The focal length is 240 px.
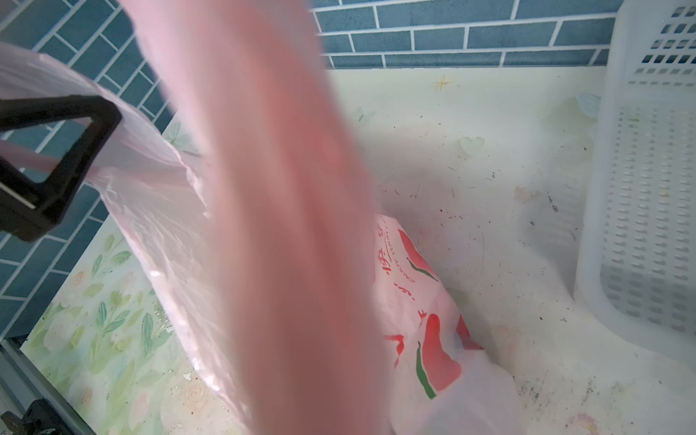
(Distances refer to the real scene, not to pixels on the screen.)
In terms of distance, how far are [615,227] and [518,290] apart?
5.02 inches

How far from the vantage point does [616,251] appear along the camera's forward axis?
267mm

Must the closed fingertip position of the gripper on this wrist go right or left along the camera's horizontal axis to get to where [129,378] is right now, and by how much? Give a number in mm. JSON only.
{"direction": "left", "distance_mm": 344}

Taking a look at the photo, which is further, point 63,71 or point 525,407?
point 525,407

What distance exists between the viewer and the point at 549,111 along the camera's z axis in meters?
0.363

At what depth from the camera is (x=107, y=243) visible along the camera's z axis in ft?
1.730

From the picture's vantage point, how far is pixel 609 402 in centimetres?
22.6

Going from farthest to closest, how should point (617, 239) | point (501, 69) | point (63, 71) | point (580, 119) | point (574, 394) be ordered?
point (501, 69) → point (580, 119) → point (617, 239) → point (574, 394) → point (63, 71)

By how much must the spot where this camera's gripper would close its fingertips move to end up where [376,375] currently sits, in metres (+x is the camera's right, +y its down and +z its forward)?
(0.013, 0.019, 0.025)

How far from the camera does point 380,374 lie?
0.400 feet

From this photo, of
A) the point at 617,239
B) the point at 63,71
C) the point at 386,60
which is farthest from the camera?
the point at 386,60

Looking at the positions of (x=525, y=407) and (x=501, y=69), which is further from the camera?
(x=501, y=69)

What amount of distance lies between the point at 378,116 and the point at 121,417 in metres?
0.605

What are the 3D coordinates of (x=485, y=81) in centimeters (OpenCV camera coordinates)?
(23.3, -22.6, 41.7)

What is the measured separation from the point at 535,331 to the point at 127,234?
35.5 centimetres

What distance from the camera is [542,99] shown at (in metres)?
0.374

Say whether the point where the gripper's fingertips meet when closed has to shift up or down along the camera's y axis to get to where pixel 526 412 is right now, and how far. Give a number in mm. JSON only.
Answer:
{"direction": "down", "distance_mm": 122}

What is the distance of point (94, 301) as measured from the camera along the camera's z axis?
47.0cm

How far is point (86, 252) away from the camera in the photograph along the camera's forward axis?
0.536 meters

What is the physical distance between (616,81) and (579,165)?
0.403 feet

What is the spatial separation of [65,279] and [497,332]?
2.826 ft

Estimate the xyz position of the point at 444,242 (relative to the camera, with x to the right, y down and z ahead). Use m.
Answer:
(0.128, 0.024, 0.326)

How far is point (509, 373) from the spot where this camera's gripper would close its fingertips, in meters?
0.219

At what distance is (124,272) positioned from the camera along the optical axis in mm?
478

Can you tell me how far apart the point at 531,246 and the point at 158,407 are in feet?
1.775

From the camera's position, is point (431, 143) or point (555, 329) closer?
point (555, 329)

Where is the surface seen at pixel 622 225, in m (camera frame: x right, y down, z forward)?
(0.309, 0.002, 0.275)
